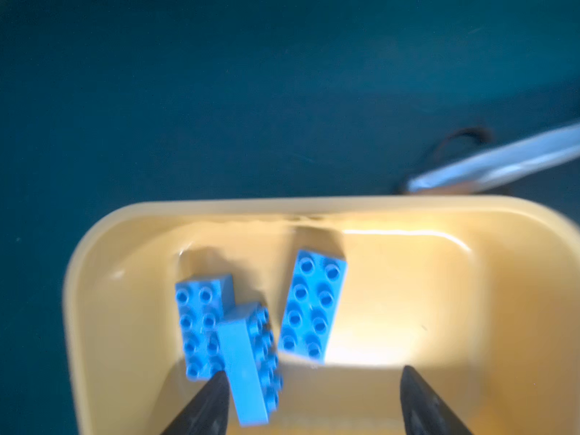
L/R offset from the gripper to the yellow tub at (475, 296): right 111 mm
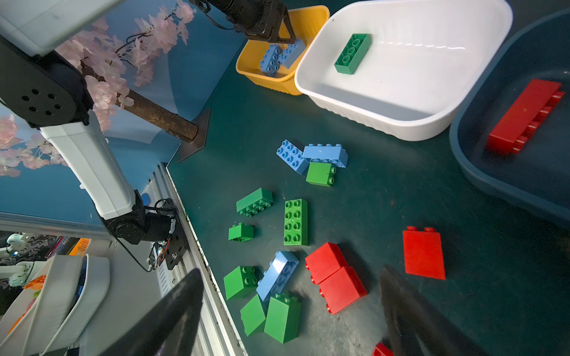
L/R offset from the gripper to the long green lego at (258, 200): left 46 mm
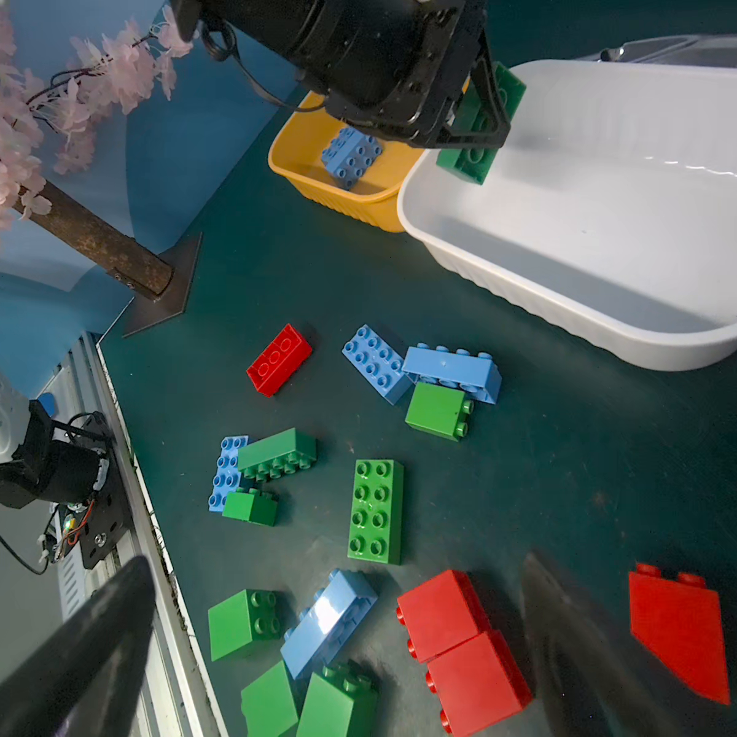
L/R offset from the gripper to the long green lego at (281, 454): left 34 mm
